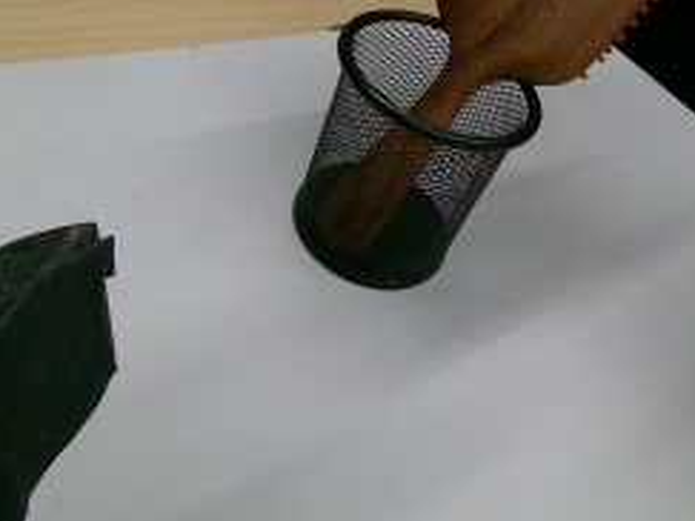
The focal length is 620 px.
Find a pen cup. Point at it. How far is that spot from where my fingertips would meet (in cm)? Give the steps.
Where the fingertips would meet: at (425, 287), depth ≈ 11.4 cm
Pen cup: at (390, 41), depth ≈ 28.1 cm
Ahead = object depth - fingertip depth = 28.1 - 11.4 = 16.7 cm
Right of the fingertips ≈ -0.1 cm
Down from the fingertips ≈ -10.0 cm
Distance = sqrt(ahead^2 + right^2 + down^2) = sqrt(16.7^2 + (-0.1)^2 + (-10.0)^2) = 19.5 cm
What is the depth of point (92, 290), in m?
0.084
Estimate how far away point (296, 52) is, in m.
0.407
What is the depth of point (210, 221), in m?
0.295
